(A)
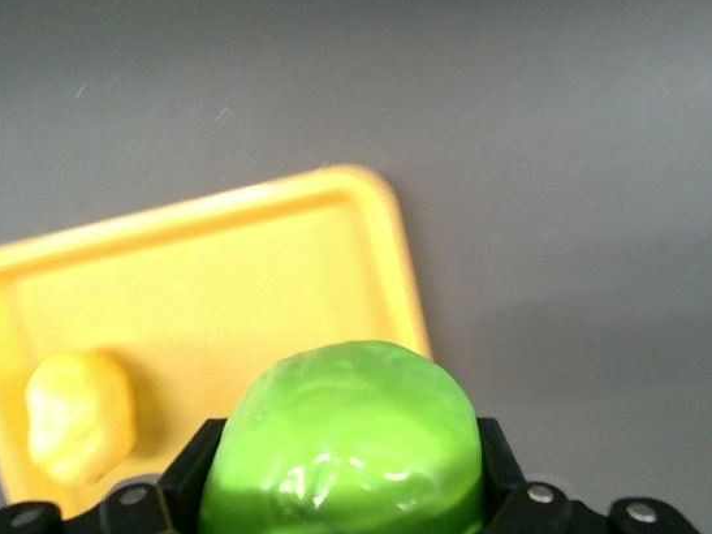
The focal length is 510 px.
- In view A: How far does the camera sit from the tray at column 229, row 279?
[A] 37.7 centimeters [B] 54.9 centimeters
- A
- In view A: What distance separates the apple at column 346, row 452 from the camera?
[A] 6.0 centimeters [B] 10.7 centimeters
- B
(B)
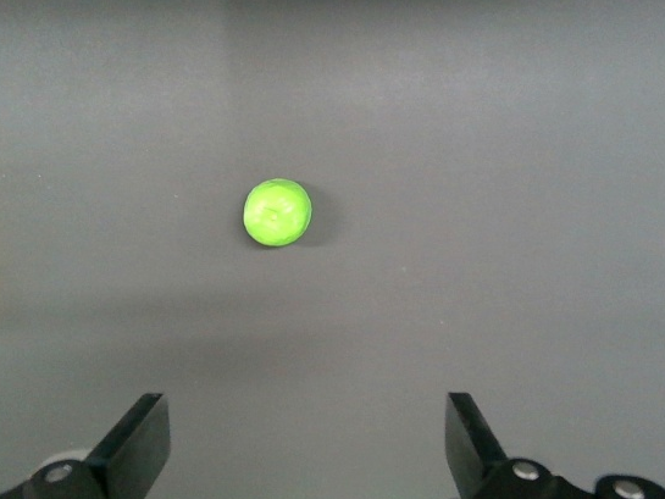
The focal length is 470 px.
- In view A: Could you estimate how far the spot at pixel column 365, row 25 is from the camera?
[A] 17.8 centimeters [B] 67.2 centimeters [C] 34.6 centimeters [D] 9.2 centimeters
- C
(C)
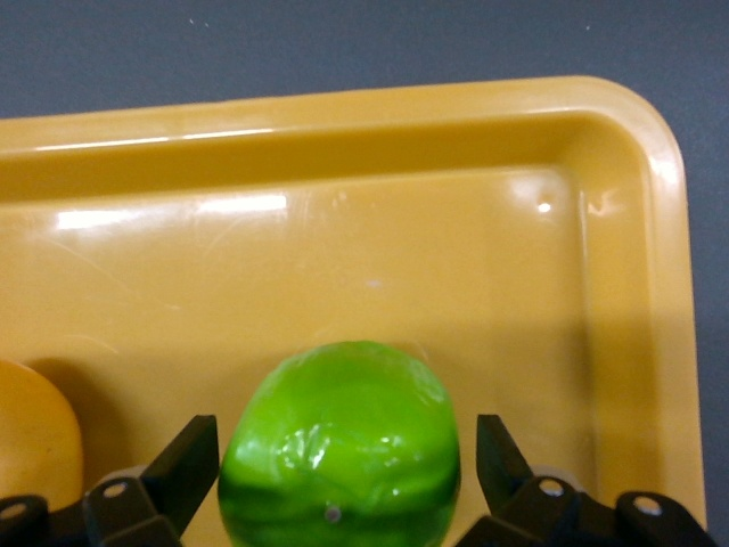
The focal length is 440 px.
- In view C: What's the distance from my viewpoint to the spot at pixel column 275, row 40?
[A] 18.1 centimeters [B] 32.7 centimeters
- A
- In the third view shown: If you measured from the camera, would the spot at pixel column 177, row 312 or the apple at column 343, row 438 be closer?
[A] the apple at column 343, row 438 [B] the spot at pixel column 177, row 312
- A
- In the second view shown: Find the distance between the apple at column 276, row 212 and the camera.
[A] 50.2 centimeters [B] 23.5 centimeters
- A
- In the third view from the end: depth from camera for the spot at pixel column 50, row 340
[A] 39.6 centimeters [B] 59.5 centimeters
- A
